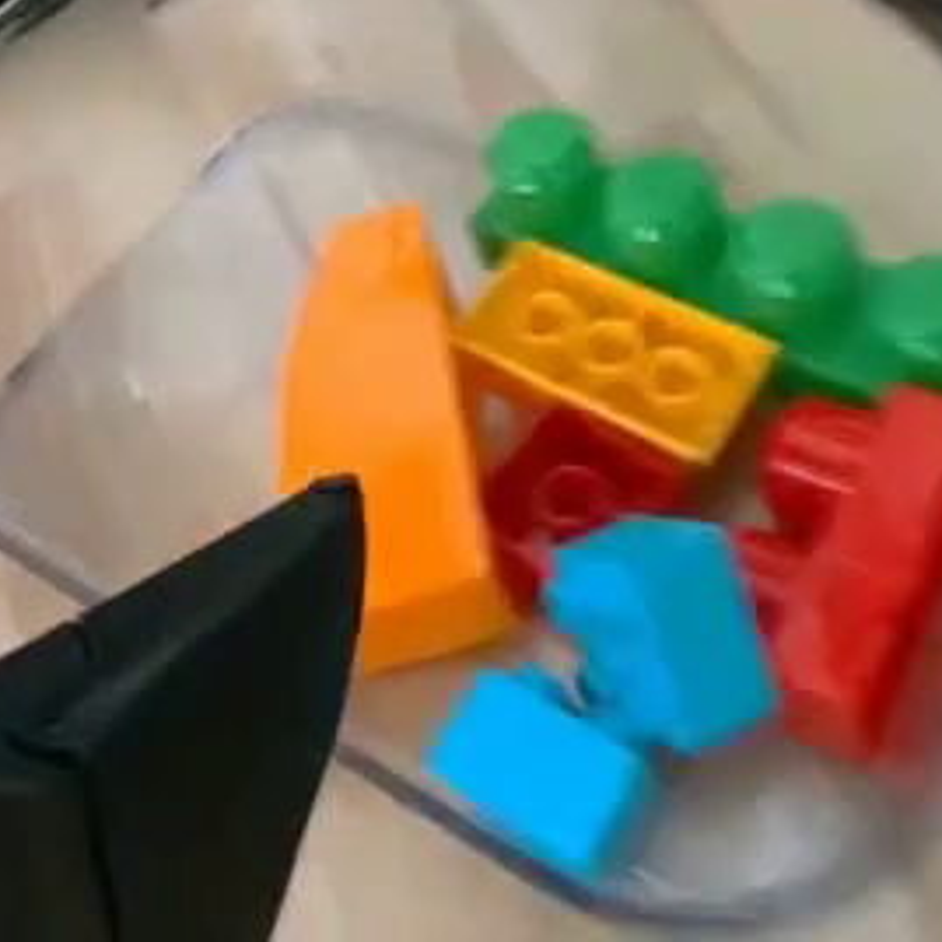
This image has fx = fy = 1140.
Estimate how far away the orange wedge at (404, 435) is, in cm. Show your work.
Physical span ≈ 3.8 cm
Edge pixels: (282, 462), (471, 421)
Apparent span = √((471 − 282)² + (462 − 421)²) = 193 px
Depth = focal length × physical span / apparent span = 1140 × 3.8 / 193 = 22.4 cm
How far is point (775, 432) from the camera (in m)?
0.226
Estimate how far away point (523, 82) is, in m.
0.331
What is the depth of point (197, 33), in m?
0.362
